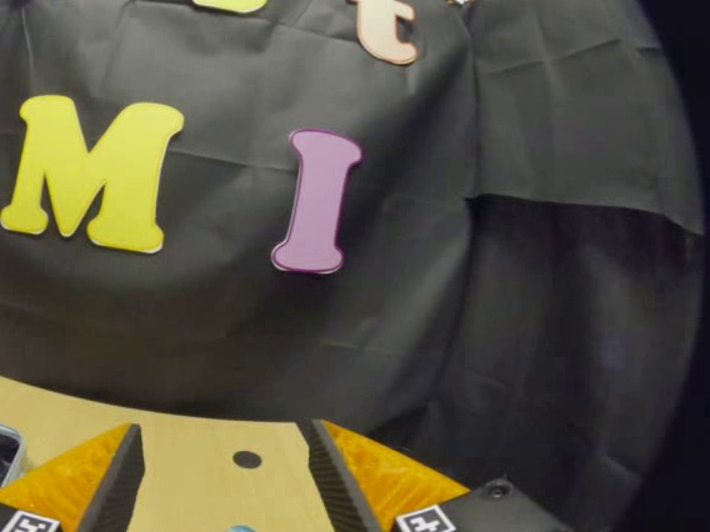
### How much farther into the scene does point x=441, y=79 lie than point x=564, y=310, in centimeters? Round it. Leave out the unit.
15

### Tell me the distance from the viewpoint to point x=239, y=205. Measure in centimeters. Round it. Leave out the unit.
78

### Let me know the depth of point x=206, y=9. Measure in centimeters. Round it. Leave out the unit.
75

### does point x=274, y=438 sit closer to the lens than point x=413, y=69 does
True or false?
True.

